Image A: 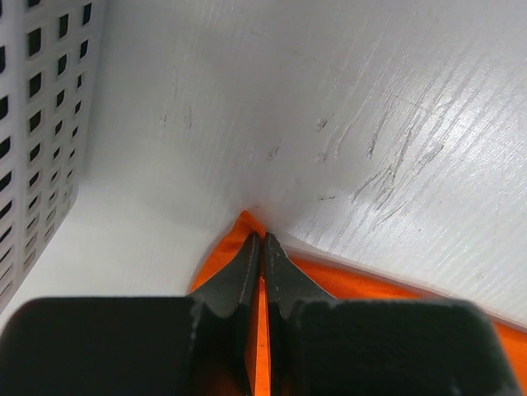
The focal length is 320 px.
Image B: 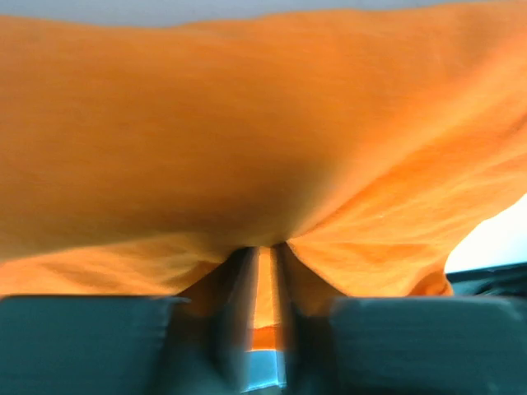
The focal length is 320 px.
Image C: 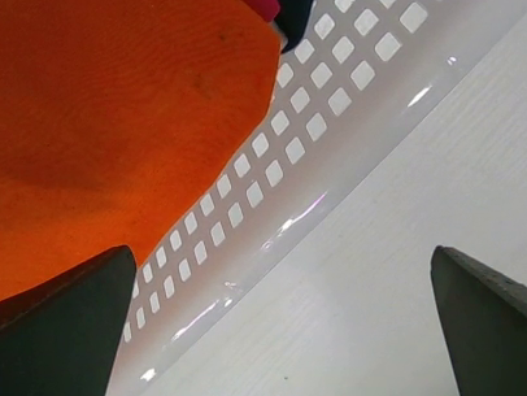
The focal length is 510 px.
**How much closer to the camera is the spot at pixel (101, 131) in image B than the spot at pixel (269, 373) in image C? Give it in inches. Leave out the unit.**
12.5

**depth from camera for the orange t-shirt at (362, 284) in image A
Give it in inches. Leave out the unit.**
6.1

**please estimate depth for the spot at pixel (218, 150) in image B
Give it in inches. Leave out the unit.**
3.8

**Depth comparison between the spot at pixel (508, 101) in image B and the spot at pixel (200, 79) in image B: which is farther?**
spot at pixel (508, 101) in image B

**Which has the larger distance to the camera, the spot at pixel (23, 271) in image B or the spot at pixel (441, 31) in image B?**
spot at pixel (23, 271) in image B

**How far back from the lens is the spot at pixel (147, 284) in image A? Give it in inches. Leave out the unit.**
8.2

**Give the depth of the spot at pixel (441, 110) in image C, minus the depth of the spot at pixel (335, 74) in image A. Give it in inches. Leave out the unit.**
6.1

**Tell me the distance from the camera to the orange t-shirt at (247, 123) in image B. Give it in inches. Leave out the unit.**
3.7

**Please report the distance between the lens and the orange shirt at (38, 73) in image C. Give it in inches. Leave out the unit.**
5.0

